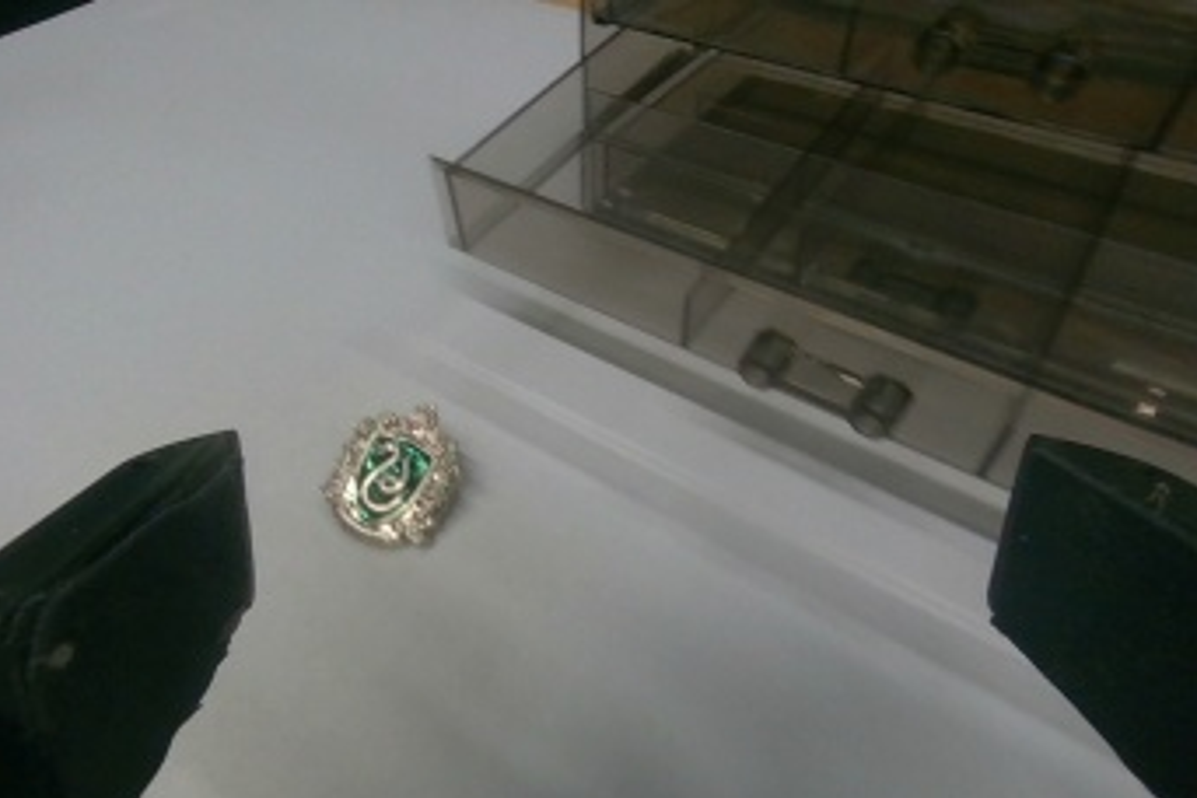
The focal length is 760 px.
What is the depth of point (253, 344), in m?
0.249
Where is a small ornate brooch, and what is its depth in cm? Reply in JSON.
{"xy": [397, 481], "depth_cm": 19.7}
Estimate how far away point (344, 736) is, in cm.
16.4
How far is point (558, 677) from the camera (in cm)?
17.1
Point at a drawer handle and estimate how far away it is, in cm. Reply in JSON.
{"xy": [869, 400], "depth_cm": 15.5}
